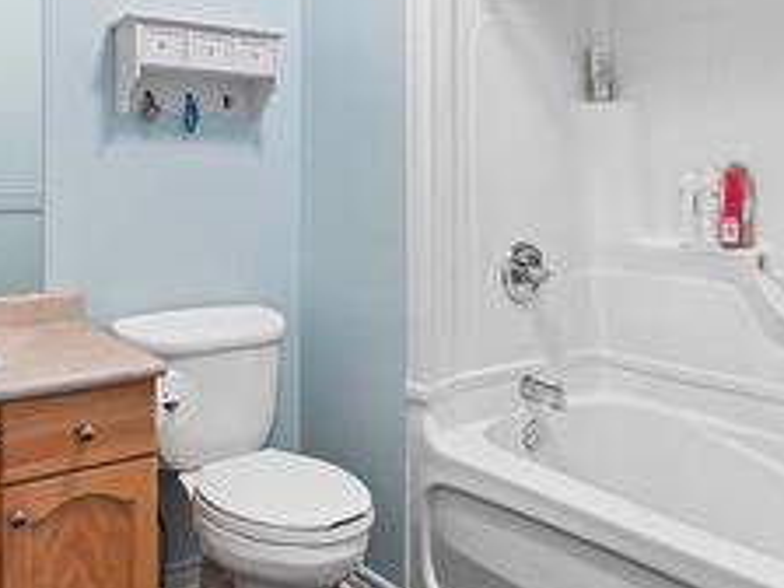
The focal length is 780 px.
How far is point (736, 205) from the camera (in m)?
2.166
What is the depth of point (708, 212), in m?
2.240
